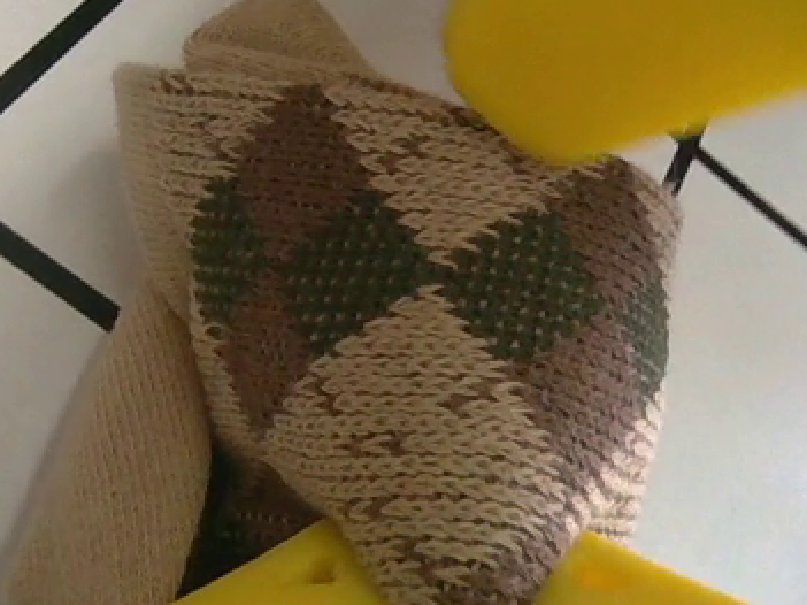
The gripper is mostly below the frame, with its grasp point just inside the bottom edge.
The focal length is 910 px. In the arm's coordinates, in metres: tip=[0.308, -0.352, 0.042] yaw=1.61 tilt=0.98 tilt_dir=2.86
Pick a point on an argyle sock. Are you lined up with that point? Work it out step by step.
Argyle sock: pixel (417, 316)
Where the gripper would land if lowered vertically: (425, 582)
Offset right in the picture ≈ -0.010 m
Offset up in the picture ≈ 0.020 m
Picture right, in the arm's axes = (cos(yaw), sin(yaw)) = (cos(1.61), sin(1.61)) = (-0.039, 0.999)
Picture up, in the arm's axes = (-sin(yaw), cos(yaw)) = (-0.999, -0.039)
Move = offset right · picture right + offset up · picture up = -0.010 · (-0.039, 0.999) + 0.020 · (-0.999, -0.039) = (-0.020, -0.011) m
New position = tip + move = (0.308, -0.352) + (-0.020, -0.011) = (0.288, -0.363) m
Length of the move = √((-0.020)² + (-0.011)²) = 0.023 m
Lined up (within 0.02 m)? 0.023 ≥ 0.02, so no
